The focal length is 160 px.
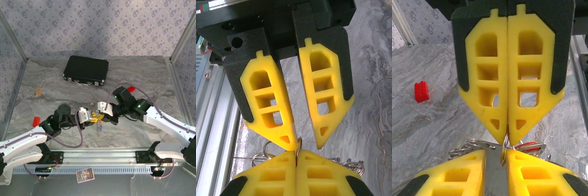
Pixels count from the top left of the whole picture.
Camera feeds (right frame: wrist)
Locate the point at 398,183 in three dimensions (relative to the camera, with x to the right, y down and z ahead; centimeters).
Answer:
(-15.8, 14.7, 27.5)

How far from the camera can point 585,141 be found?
0.272 metres

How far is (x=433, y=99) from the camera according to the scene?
16.63 inches

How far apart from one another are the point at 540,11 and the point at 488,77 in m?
0.040

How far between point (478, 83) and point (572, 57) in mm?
464

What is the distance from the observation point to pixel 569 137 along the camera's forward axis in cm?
28.2

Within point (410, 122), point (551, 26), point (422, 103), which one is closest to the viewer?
point (551, 26)

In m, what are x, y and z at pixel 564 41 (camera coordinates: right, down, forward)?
(0.031, -0.024, 0.065)

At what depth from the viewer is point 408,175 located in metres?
0.282

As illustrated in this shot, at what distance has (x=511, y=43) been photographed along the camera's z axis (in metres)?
0.070

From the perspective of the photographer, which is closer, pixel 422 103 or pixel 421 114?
pixel 421 114

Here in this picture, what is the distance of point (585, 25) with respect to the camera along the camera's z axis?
101mm

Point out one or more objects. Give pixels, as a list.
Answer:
- keyring (503, 147)

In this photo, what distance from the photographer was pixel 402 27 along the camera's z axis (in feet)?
2.455

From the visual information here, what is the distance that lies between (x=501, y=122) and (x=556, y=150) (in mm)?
230

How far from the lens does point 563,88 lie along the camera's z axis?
0.071m

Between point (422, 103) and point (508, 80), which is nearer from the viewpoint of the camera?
point (508, 80)
